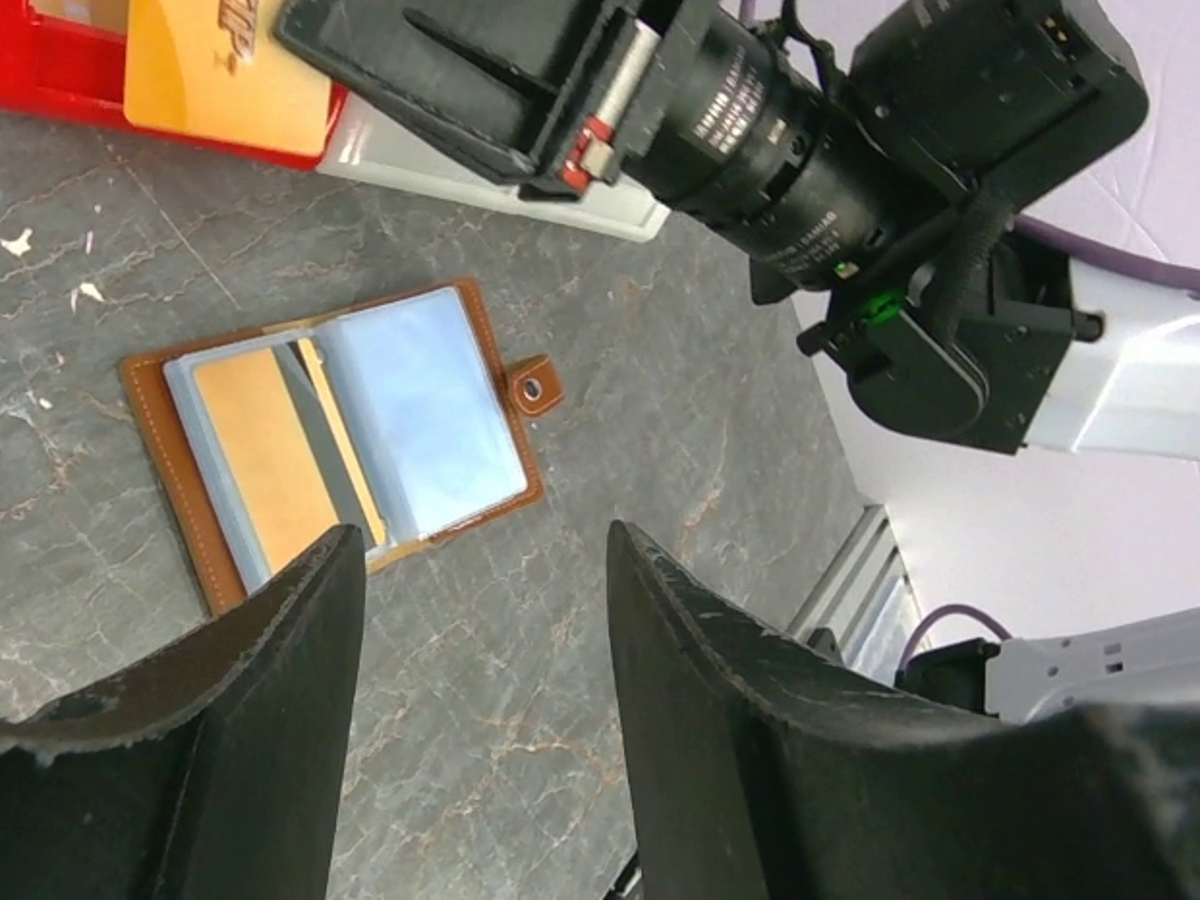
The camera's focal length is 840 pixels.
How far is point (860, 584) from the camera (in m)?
0.703
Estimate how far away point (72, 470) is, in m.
0.260
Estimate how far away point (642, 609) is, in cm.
10.9
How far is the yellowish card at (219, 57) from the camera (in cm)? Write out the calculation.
Real size ≈ 4.5 cm
Endpoints: (128, 52), (302, 62)
Size in the image = √((302 − 128)² + (62 − 52)²) = 174 px
Distance = focal length × real size / size in the image = 840 × 4.5 / 174 = 21.7 cm
